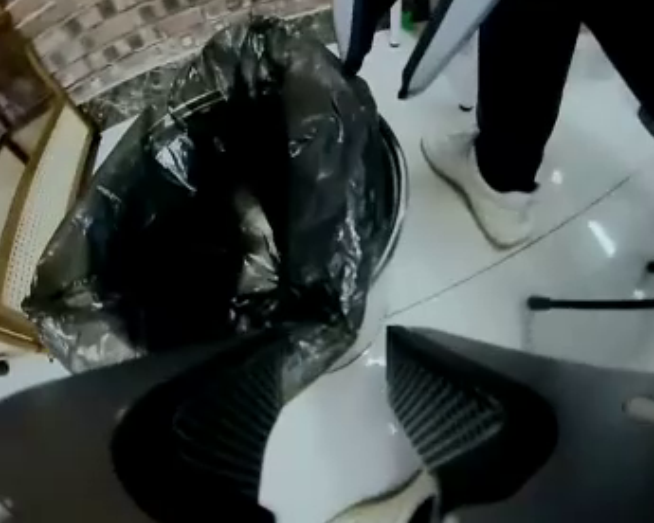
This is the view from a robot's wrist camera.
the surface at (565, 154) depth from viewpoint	466 mm
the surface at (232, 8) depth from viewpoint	553 mm
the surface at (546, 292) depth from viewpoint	398 mm
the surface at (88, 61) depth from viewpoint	526 mm
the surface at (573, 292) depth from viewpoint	388 mm
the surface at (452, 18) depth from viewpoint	113 mm
